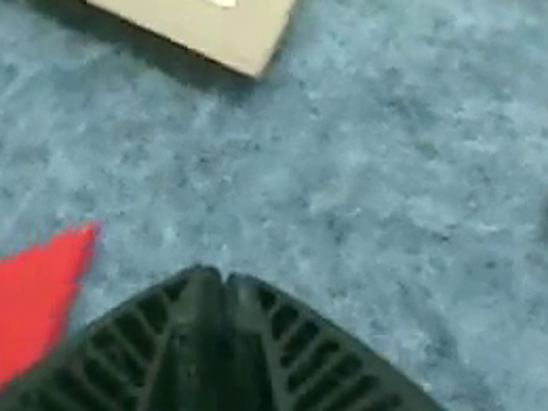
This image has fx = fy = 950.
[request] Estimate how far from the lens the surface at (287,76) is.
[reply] 0.178m
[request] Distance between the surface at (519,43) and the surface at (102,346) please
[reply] 0.104m
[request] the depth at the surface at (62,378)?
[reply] 0.103m
